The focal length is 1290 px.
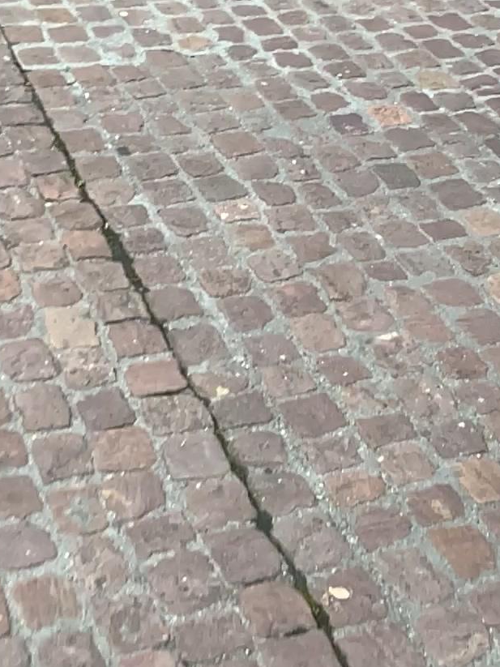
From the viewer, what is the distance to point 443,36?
3373 millimetres

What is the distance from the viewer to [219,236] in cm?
258

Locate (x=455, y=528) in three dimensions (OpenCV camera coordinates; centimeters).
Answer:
(31, 29, 202)

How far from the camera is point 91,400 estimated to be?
7.06 feet

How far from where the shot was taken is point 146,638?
1793 millimetres

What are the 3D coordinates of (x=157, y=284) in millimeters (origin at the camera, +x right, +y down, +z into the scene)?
(-173, -91, 2425)

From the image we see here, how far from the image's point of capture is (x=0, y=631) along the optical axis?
1769 mm

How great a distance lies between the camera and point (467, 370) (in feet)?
7.61

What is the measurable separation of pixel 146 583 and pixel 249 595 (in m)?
0.15

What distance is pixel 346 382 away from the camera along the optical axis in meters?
2.26

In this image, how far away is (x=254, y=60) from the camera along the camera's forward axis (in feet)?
10.4

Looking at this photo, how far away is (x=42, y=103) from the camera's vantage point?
291 cm

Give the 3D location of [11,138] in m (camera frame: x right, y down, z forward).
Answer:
(-0.52, -0.42, 2.77)
